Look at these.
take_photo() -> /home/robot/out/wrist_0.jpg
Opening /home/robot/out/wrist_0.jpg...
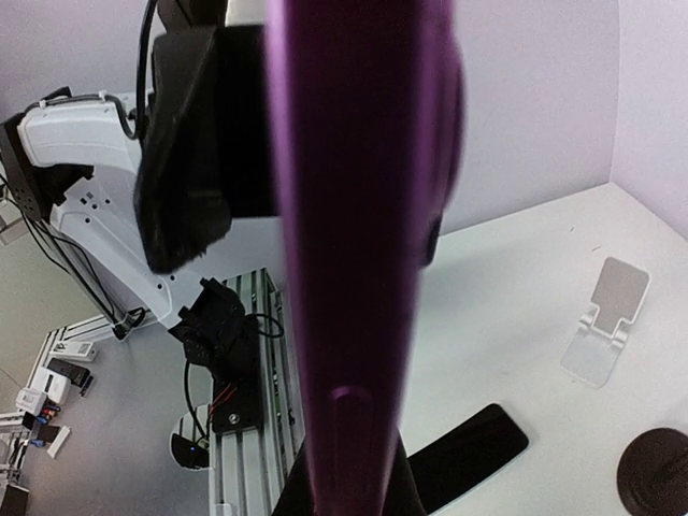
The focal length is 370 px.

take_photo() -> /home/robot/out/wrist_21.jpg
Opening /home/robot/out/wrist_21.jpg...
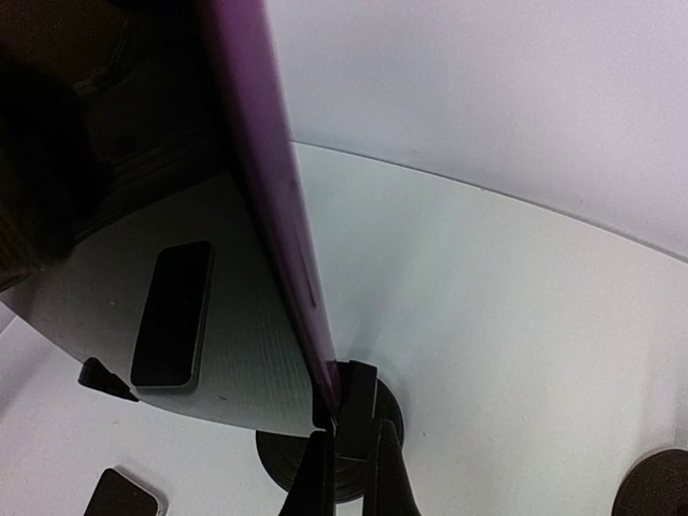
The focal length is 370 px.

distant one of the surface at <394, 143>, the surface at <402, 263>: the surface at <394, 143>
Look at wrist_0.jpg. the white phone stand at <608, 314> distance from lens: 35 cm
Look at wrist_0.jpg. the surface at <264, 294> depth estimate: 62 cm
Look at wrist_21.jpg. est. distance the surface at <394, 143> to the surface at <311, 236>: 19 cm
